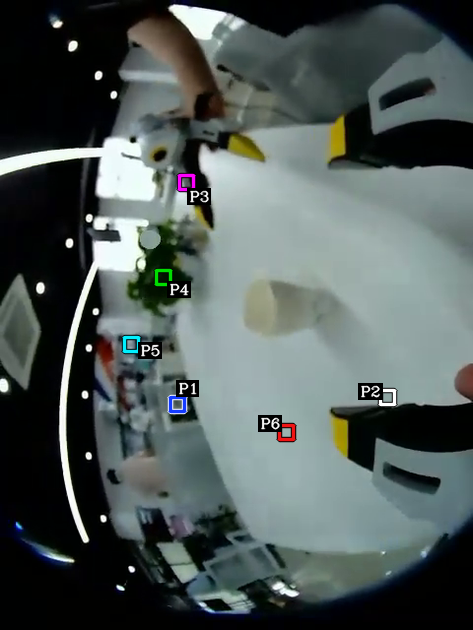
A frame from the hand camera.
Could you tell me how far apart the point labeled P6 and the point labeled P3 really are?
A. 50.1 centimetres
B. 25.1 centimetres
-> A. 50.1 centimetres
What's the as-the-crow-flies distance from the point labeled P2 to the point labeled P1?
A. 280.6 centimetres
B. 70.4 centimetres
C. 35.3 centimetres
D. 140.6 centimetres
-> A. 280.6 centimetres
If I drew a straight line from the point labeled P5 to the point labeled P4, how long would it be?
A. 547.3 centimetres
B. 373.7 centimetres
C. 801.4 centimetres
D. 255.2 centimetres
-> A. 547.3 centimetres
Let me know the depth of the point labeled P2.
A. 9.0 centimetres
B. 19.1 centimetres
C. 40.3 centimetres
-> B. 19.1 centimetres
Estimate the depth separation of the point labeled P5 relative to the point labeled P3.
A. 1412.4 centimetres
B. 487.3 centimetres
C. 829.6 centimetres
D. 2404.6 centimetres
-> B. 487.3 centimetres
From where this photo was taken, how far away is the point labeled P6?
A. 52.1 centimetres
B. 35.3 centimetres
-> B. 35.3 centimetres
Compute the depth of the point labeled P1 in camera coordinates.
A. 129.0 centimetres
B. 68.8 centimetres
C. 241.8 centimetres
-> C. 241.8 centimetres
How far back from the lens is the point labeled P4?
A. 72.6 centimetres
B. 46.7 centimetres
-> A. 72.6 centimetres
